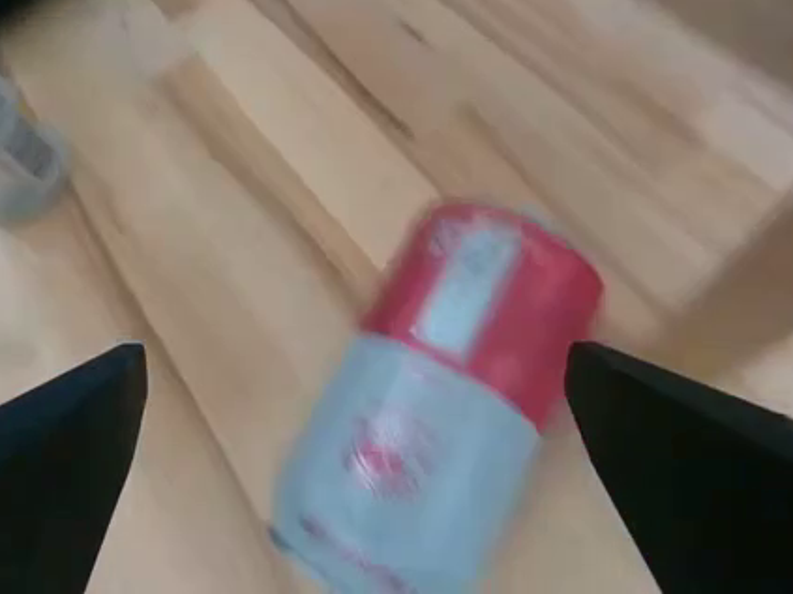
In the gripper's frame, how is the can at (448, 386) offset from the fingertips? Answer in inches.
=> 1.1in to the right, 1.4in down, 1.9in forward
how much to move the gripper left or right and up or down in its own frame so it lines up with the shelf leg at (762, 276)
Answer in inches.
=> 6.1in to the right, 1.1in down
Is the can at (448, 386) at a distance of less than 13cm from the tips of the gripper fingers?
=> yes
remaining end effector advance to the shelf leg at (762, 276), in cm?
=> 10.6cm
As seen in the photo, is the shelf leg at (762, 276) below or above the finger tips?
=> above
